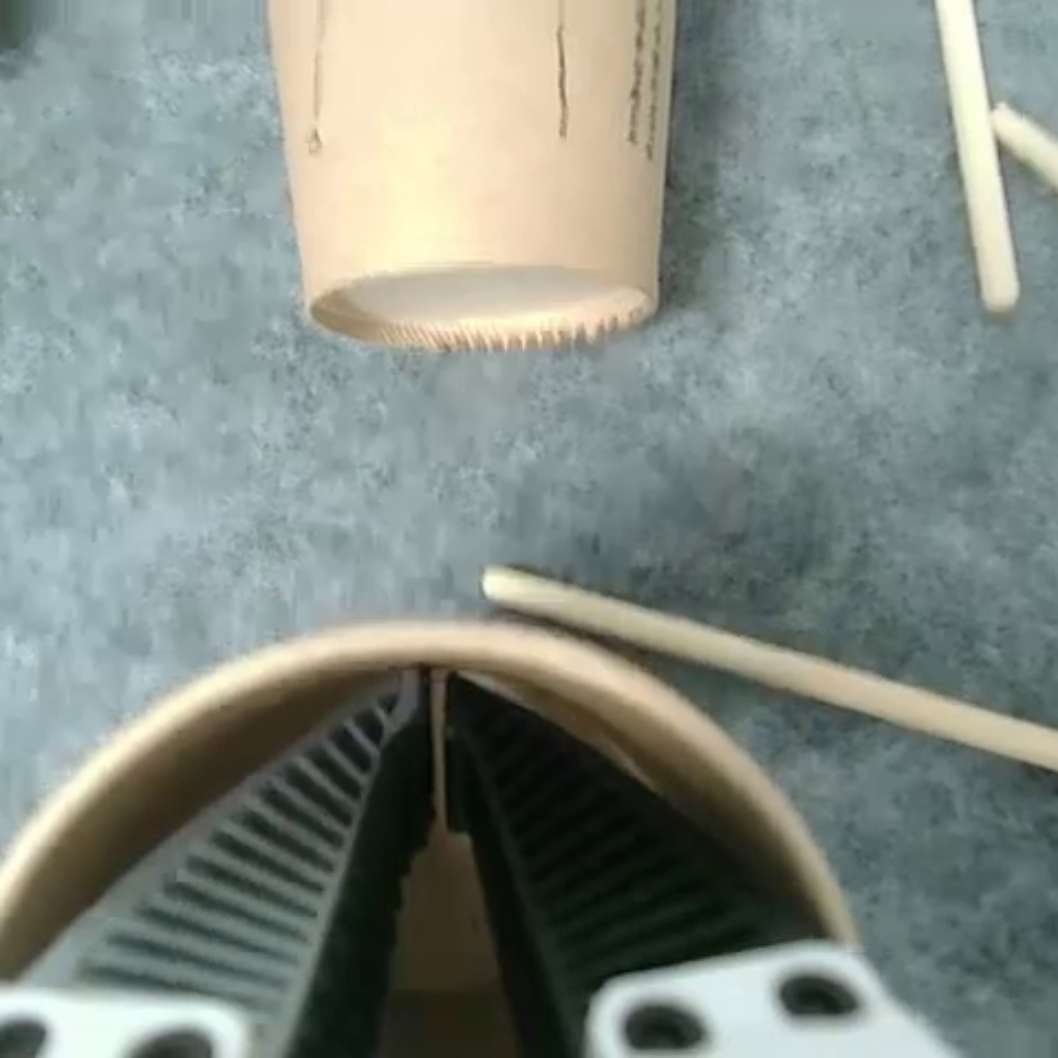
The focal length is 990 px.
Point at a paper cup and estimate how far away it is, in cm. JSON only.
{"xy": [474, 166], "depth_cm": 11.7}
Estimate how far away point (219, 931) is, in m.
0.082
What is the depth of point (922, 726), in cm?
14.4
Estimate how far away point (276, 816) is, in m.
0.095
